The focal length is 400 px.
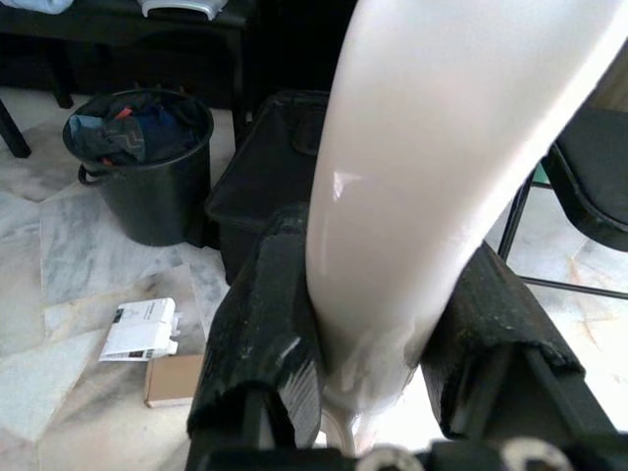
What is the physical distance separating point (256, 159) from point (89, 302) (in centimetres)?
47.0

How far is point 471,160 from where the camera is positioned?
0.069m

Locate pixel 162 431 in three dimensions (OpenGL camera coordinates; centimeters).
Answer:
(-27.1, -35.9, -69.7)

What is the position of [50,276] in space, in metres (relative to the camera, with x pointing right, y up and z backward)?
(-0.588, -0.107, -0.877)

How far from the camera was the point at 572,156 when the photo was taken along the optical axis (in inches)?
26.52

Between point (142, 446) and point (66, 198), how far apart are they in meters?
0.666

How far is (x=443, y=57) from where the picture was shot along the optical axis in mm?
66

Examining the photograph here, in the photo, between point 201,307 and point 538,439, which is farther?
point 201,307

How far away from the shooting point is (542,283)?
76.9 cm

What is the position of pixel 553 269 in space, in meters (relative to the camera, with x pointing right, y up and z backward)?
(0.606, -0.105, -1.008)

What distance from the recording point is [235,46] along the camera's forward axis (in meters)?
0.808

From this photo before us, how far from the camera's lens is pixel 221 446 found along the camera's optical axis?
64 millimetres

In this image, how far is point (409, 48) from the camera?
0.068 metres

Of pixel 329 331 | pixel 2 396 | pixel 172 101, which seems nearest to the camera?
pixel 329 331

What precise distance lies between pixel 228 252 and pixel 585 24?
77.0 centimetres

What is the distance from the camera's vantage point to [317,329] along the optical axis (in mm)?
63

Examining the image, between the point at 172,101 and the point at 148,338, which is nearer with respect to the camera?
the point at 148,338

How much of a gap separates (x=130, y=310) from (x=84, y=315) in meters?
0.111

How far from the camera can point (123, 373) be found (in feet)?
2.483

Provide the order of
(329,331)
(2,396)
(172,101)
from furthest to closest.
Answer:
(172,101) > (2,396) > (329,331)

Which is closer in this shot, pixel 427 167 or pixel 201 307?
pixel 427 167
